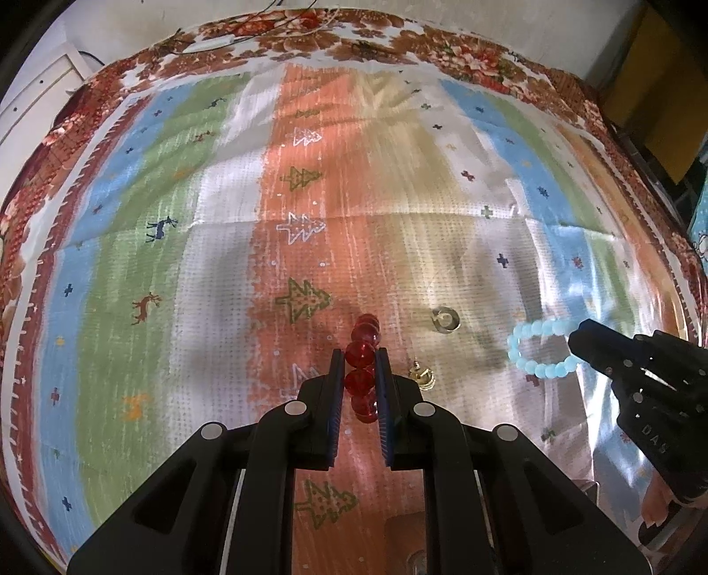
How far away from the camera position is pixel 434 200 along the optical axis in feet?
0.85

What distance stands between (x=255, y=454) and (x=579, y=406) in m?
0.28

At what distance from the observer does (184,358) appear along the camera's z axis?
0.547ft

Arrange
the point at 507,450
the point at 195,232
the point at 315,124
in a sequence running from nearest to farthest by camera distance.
the point at 507,450 < the point at 195,232 < the point at 315,124

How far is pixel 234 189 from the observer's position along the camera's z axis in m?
0.24

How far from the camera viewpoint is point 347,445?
0.534 ft

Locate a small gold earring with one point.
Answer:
[421, 376]

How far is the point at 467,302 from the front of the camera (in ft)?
0.72

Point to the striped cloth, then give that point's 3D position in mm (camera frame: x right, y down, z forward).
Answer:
(221, 266), at (-112, -21, 203)

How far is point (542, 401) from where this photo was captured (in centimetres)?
18.7

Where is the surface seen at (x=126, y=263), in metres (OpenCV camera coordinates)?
(-0.222, -0.027, 0.188)

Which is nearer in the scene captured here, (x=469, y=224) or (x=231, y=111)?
(x=469, y=224)

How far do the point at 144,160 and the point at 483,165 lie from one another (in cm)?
45.0

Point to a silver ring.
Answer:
(445, 320)

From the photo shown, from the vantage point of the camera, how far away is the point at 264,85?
1.086 feet

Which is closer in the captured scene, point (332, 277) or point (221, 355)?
point (221, 355)

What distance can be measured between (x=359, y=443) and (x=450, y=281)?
0.15 metres

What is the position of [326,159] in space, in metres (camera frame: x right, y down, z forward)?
(-0.035, -0.144, 0.271)

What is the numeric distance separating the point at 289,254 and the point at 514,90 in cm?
78.8

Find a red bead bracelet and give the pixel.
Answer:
(364, 354)

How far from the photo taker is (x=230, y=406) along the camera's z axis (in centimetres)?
15.9
